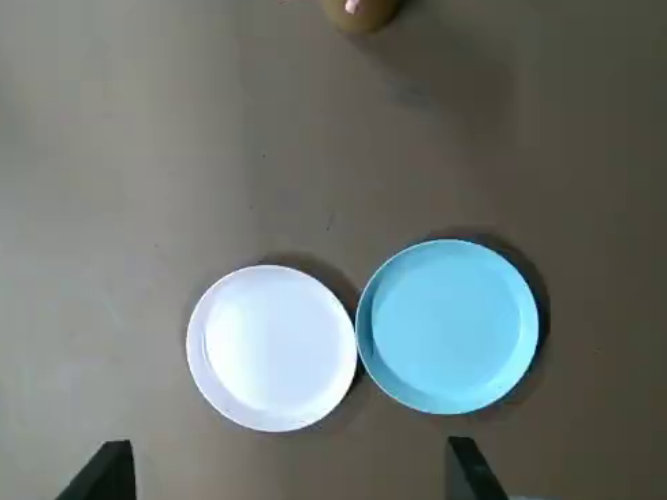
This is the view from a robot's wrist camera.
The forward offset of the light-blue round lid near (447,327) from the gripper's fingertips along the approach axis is three hundred ninety-one millimetres.
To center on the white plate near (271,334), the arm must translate left.
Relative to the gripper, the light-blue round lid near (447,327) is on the right.
